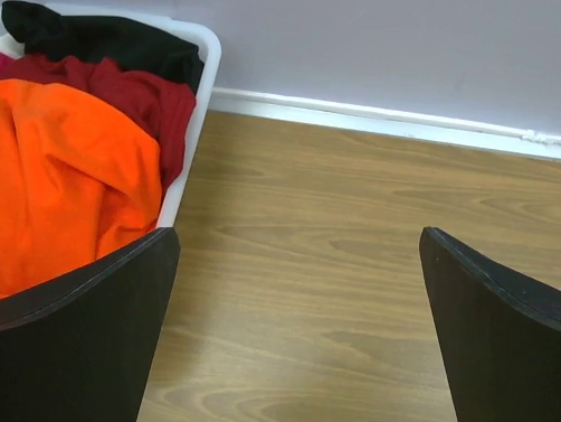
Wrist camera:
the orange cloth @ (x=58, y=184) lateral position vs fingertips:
19.1 cm to the left
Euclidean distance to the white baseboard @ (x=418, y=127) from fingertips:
41.1 cm
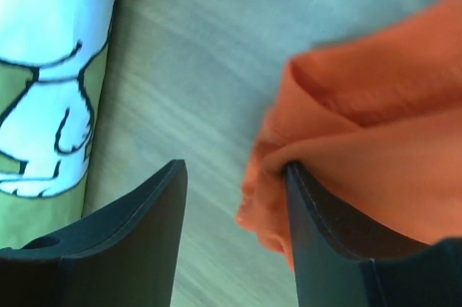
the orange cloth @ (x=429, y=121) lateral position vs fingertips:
6.0 cm to the right
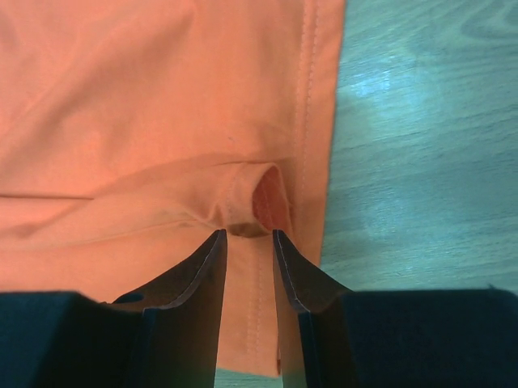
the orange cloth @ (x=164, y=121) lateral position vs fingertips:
4.7 cm to the left
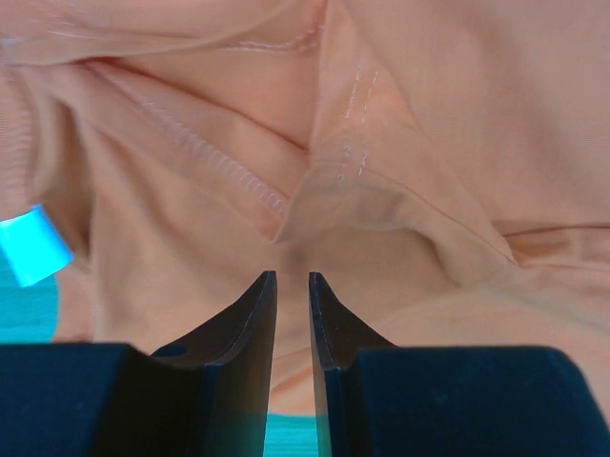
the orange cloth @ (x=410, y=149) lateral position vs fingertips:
4.3 cm to the right
